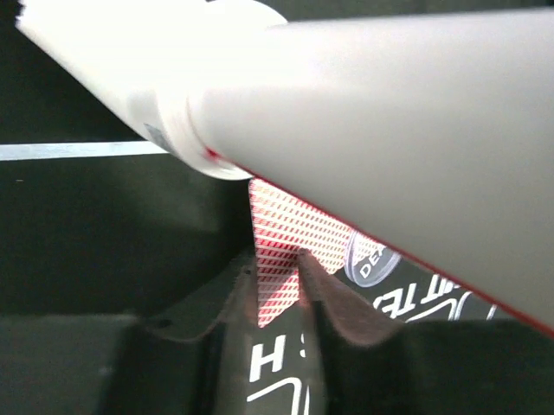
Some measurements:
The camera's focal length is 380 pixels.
* **the surface at <345, 358> distance to camera:** 5.5 cm
* **the surface at <331, 253> camera distance:** 16.6 cm
* **distance camera to the surface at <295, 296>:** 16.2 cm
